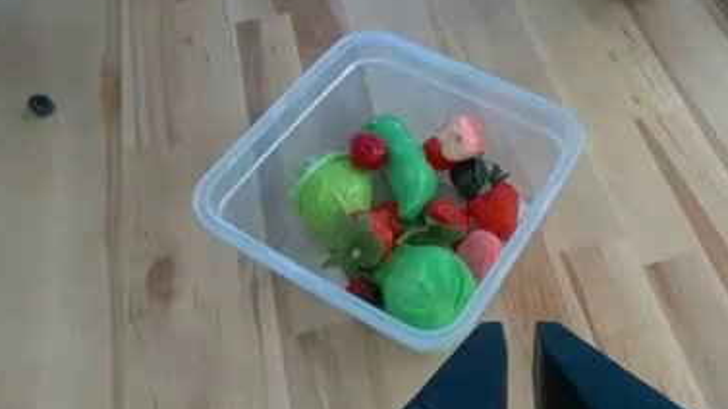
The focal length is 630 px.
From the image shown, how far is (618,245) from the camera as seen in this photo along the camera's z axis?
15.31 inches

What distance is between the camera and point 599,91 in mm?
469

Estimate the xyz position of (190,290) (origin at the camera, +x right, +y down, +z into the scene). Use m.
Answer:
(-0.105, 0.053, 0.403)

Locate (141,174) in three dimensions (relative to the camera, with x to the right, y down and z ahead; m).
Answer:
(-0.150, -0.020, 0.461)

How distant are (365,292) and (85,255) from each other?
18.2 centimetres

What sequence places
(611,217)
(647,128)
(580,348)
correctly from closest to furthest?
(580,348), (611,217), (647,128)

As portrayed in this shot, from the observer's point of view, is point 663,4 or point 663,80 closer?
point 663,80

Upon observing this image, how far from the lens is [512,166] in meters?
0.420

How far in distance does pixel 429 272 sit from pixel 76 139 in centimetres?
29.4

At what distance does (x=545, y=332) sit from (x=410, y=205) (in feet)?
0.934

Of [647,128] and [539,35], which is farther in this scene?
[539,35]

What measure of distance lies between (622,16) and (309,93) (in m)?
0.291

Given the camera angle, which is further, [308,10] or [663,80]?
[308,10]

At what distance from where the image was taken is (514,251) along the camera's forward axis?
0.324 metres

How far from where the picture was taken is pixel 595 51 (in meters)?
0.495

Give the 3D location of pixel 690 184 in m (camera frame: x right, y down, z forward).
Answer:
(0.227, -0.015, 0.411)

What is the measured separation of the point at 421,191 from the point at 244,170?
0.104 m

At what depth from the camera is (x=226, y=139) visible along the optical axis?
1.551 feet

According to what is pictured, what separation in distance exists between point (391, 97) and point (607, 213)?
0.168 m

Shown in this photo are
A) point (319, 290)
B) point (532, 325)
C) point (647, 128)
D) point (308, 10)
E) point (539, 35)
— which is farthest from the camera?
point (308, 10)

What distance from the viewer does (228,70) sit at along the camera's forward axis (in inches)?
20.33

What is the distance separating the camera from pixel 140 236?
1.411ft

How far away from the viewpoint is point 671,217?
1.304 ft
